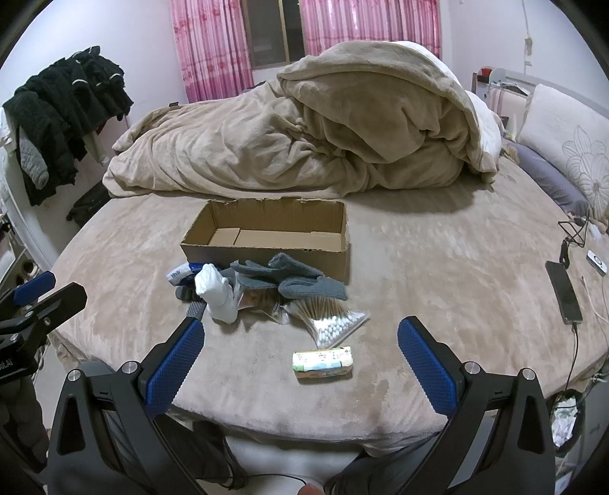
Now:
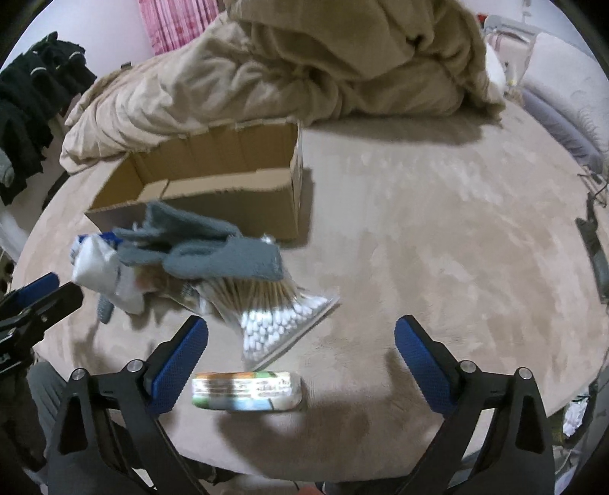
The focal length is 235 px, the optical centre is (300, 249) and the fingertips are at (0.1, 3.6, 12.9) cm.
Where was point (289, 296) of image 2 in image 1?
[344, 311]
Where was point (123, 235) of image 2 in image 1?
[238, 268]
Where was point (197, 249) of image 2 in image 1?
[302, 282]
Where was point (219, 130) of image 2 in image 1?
[288, 200]
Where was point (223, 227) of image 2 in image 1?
[316, 271]
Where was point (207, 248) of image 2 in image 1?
[307, 282]
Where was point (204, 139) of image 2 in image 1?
[276, 204]
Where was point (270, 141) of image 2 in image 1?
[325, 213]
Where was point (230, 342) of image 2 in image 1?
[303, 340]
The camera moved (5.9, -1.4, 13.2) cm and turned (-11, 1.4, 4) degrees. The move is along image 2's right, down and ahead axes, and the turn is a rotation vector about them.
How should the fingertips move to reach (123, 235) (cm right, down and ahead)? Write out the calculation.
Same point in image 1: (238, 268)
Lens distortion: too large to triangulate
Depth: about 14.9 cm
Right of the camera: about -14.3 cm
Down from the camera: about -1.2 cm
Offset = (right, down, depth) - fingertips = (-14.3, -1.2, 14.9) - (0.1, 3.6, 12.9) = (-14.4, -4.8, 2.0) cm
If I closed now, would that point be between the fingertips? no
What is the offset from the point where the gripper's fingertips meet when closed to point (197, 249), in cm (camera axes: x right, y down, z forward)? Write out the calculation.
Same point in image 1: (302, 282)
Lens distortion: small
With the camera's turn undone = (302, 282) rotated by (11, -1.4, -4) degrees = (297, 237)
Parallax in x = 297 - 197 = 100 px
Pixels from centre = 297 - 300 = -3 px
Depth = (focal length * move right - pixels from centre * move ahead) / parallax = (235 * 5.9 - (-3) * 13.2) / 100 = (1386.5 - (-39.6)) / 100 = 1426.1 / 100 = 14.3 cm
Right of the camera: about -6.7 cm
Down from the camera: about 0.0 cm
Offset = (right, down, depth) - fingertips = (-6.7, 0.0, 14.3) - (0.1, 3.6, 12.9) = (-6.8, -3.6, 1.4) cm
If I closed now, would that point be between the fingertips? no
